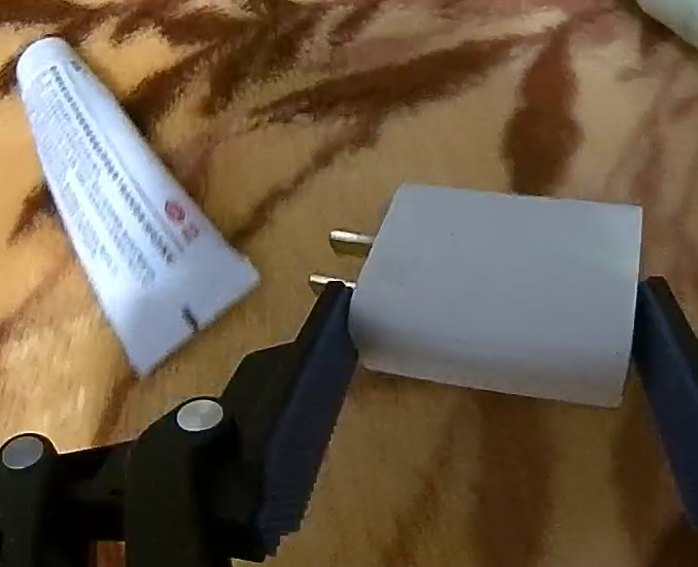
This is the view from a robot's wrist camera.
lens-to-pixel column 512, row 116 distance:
0.161 m
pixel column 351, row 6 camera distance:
0.188 m
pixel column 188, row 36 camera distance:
0.192 m
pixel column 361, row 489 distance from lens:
0.126 m
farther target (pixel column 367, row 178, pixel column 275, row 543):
pixel column 367, row 178
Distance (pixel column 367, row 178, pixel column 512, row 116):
0.043 m
